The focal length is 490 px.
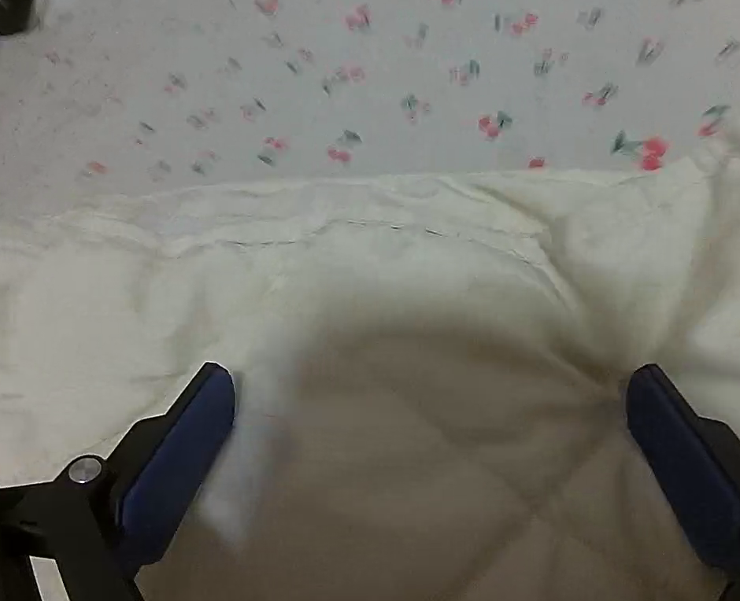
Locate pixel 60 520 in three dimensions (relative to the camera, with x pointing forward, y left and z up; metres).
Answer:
(0.060, 0.050, -0.036)

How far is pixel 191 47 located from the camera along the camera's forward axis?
19.5cm

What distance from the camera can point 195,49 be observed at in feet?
0.63

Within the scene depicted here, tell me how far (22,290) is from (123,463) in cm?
14.4

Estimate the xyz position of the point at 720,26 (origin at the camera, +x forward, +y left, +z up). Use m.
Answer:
(0.098, -0.102, 0.078)

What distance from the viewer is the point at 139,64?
0.706ft

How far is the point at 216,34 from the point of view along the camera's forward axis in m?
0.19

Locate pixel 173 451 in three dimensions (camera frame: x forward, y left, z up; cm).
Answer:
(8.6, 3.9, -3.0)

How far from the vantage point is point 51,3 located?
40.1 cm

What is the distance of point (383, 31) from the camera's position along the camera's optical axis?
14.5 centimetres

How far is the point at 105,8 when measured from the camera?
0.30 metres

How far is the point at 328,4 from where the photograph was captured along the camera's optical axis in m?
0.16

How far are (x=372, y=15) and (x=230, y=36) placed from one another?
7.3 cm

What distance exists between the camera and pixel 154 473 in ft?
0.26
